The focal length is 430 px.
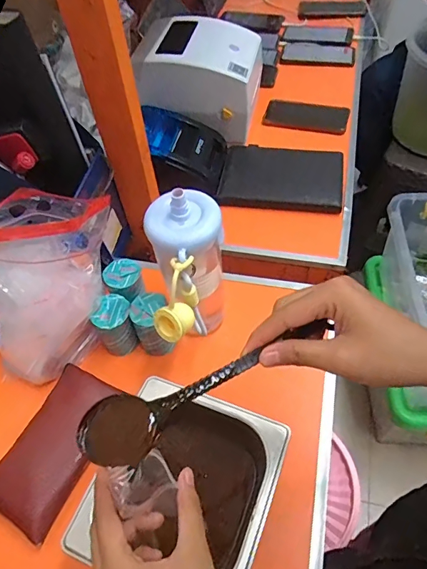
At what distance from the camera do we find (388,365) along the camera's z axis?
262 mm

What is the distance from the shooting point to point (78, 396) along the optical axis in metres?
0.532

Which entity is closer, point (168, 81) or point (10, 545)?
point (10, 545)

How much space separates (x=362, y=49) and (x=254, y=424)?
100.1cm

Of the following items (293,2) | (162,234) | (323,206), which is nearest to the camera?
(162,234)

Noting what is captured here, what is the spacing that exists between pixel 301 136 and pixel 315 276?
1.127 ft

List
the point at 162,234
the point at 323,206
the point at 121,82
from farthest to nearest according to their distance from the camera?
the point at 323,206 → the point at 121,82 → the point at 162,234

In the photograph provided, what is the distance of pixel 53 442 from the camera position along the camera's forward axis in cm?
50.2

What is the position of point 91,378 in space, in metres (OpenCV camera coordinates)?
(-0.157, 0.121, 0.544)

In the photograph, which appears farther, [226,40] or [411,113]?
[411,113]

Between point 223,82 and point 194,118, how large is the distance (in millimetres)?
85

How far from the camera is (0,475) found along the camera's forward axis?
0.491 m

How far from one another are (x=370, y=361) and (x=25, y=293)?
1.291 feet

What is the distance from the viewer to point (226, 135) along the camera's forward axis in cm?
78.1

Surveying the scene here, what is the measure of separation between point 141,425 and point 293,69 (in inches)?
35.54

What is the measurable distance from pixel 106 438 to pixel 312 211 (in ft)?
1.796

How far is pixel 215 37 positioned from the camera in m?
0.770

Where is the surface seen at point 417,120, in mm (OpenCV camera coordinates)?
(585, -470, 1220)

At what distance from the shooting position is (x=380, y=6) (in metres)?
2.134

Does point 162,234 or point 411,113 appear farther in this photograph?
point 411,113

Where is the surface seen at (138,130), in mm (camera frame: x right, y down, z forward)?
(-98, -200, 554)

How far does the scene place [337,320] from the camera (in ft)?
0.897

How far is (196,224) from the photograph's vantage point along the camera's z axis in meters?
0.443
